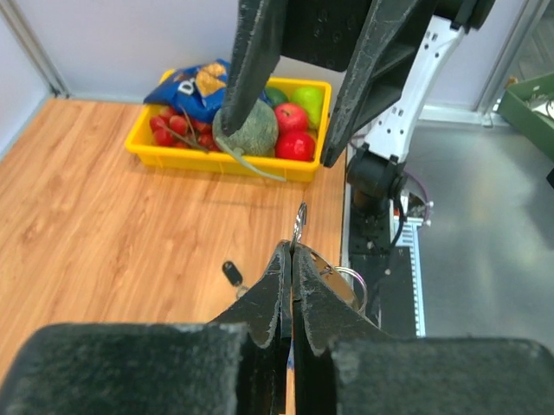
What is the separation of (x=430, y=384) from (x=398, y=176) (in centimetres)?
55.3

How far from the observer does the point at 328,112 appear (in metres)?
0.750

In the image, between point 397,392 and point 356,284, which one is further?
point 356,284

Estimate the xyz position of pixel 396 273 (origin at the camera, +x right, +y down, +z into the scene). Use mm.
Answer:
(195, 108, 598)

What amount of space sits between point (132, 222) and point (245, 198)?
208 mm

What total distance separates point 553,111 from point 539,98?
0.042 metres

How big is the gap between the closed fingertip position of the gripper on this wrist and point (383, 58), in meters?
0.094

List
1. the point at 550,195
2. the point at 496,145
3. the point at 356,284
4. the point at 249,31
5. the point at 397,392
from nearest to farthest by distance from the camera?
the point at 397,392
the point at 249,31
the point at 356,284
the point at 550,195
the point at 496,145

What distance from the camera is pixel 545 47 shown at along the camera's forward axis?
2.363m

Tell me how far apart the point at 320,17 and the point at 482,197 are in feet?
2.041

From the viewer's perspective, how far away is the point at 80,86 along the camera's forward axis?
3.132ft

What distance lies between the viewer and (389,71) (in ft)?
0.575

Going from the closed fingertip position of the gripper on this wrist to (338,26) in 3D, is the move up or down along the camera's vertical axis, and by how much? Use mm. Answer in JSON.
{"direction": "up", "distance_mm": 108}

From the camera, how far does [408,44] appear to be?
17.0 cm

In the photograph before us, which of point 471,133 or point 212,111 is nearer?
point 212,111

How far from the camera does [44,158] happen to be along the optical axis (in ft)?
2.600

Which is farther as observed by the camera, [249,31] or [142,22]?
[142,22]

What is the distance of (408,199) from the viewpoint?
681mm

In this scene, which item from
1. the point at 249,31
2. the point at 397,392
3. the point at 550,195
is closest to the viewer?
the point at 397,392

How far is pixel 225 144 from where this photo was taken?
66.8 cm

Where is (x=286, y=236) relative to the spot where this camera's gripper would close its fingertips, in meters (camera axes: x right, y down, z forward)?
(0.012, 0.032, 0.507)

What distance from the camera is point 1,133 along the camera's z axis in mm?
818

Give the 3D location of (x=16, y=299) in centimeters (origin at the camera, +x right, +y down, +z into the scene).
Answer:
(-41.6, 14.7, 61.1)

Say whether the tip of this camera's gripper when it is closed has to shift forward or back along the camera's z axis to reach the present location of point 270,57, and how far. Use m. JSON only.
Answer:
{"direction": "forward", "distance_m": 0.027}

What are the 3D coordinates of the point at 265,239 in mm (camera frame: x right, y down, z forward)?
(-20, 55, 655)

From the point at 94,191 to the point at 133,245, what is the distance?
6.28 inches

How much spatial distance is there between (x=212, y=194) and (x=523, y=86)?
70.0 cm
